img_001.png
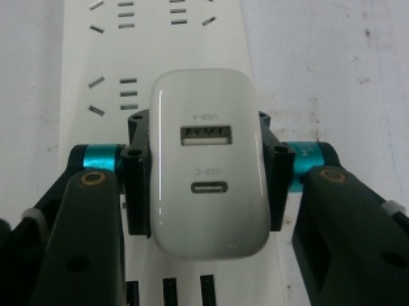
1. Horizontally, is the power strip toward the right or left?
left
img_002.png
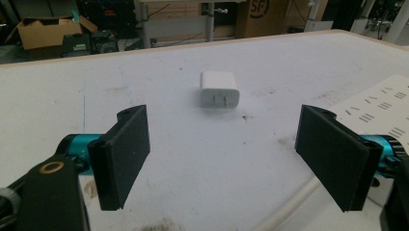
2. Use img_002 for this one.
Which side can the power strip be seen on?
right
